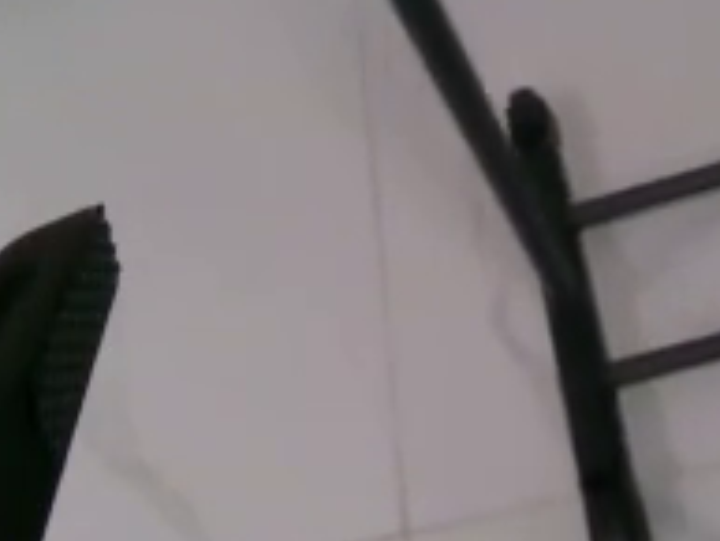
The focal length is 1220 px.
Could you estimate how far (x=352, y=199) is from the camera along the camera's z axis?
1.054 metres

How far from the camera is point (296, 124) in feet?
3.668

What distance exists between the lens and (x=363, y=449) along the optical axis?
0.931 meters

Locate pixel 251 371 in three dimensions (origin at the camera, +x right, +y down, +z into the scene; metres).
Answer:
(-0.086, 0.082, 1.005)

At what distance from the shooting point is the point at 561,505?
0.851 meters

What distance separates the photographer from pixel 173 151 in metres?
1.157

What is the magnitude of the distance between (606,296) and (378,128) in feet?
0.901

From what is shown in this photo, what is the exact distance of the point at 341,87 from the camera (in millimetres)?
1122

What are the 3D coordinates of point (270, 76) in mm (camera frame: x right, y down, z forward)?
(-82, -183, 1160)

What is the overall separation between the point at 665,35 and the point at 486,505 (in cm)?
43.4

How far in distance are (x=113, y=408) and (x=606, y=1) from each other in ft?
1.802

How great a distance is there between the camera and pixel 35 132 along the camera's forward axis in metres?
1.237

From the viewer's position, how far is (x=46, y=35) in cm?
129.9

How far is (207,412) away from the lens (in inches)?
39.42

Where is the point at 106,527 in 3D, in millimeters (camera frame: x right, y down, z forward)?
(-198, 204, 980)

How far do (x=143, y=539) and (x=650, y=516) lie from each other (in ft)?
1.295
